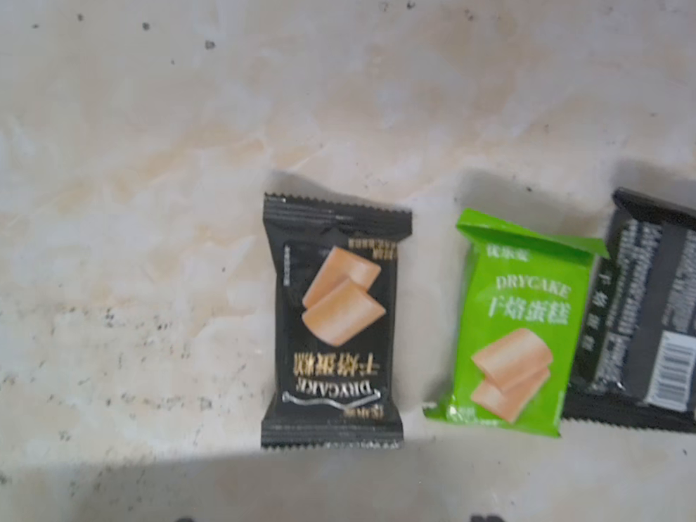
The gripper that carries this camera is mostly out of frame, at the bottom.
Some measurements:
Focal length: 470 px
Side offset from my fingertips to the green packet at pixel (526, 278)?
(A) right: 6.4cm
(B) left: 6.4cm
A
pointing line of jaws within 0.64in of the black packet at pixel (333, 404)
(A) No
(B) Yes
A
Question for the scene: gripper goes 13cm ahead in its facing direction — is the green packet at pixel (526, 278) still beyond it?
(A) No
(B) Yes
A
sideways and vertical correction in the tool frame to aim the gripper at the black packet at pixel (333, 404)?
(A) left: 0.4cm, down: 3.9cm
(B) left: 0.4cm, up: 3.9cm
A
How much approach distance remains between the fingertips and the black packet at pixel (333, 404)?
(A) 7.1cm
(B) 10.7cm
A
